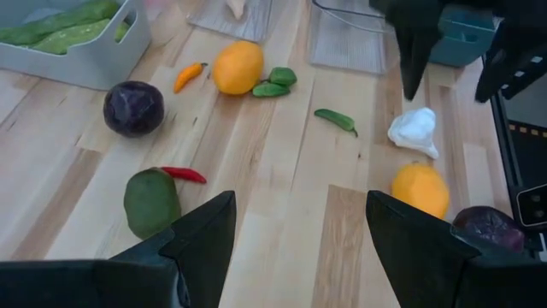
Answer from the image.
| the small green chilli at <337, 118> lateral position vs fingertips | 7.0 cm to the right |
| the red chili at <185, 174> left/right of gripper | left |
| the red chili at <185, 174> along-axis offset from fingertips | 18.9 cm |
| TCP advance needed to reach the small green chilli at <337, 118> | 26.6 cm |
